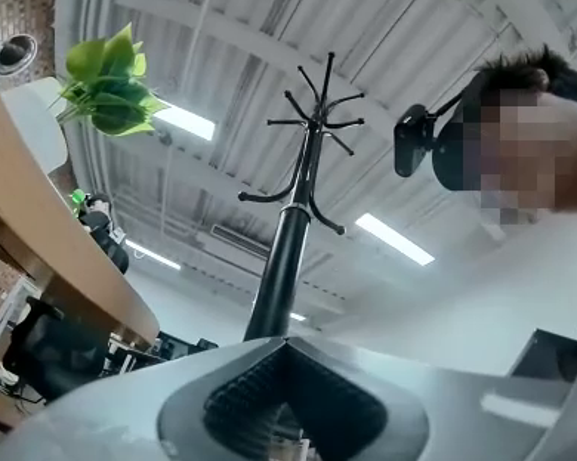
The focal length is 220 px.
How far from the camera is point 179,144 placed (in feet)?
8.606

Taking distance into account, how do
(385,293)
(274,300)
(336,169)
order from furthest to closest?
(385,293) > (336,169) > (274,300)

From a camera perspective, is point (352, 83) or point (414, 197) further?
point (414, 197)

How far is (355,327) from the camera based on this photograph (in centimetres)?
431.2

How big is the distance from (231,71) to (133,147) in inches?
66.53

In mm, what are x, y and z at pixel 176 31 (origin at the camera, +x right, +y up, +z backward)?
(-1097, 1967, -1607)

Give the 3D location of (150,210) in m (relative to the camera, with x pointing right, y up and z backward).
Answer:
(-2.442, 0.346, -3.547)

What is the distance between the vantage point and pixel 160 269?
4.667 meters

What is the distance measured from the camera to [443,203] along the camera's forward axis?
100.05 inches

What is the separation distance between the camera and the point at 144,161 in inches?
114.96

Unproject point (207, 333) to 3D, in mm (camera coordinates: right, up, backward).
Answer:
(-1785, -2301, -4554)

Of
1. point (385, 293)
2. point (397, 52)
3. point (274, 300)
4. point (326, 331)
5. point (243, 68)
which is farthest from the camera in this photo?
point (326, 331)

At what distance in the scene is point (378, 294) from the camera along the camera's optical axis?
4211 mm

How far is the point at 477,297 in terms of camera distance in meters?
2.432

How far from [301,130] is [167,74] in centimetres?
161.7

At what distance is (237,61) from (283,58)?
1.869 feet

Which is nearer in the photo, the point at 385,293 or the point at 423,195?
the point at 423,195

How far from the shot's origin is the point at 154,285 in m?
4.492

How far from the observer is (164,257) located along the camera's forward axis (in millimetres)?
3932

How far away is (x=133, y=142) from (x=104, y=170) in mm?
671

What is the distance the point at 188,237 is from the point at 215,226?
73.2cm

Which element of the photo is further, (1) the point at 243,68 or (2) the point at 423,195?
(2) the point at 423,195

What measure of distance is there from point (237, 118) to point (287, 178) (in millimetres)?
935
